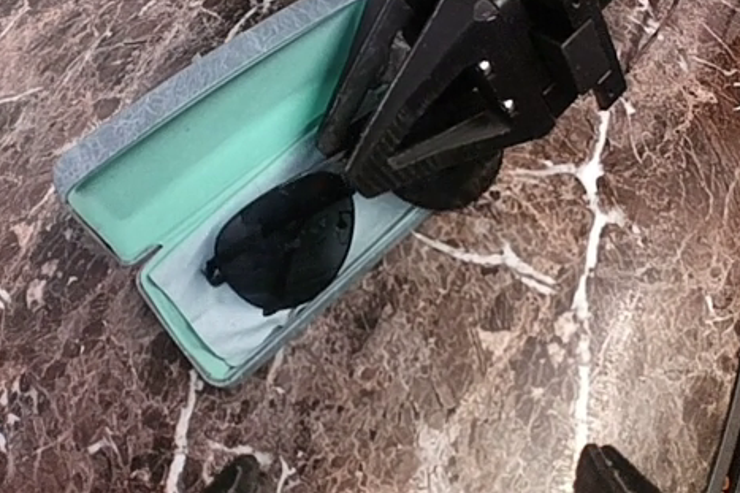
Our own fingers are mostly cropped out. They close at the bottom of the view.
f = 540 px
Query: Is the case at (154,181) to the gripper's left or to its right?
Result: left
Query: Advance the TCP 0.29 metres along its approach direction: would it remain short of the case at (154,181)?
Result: no
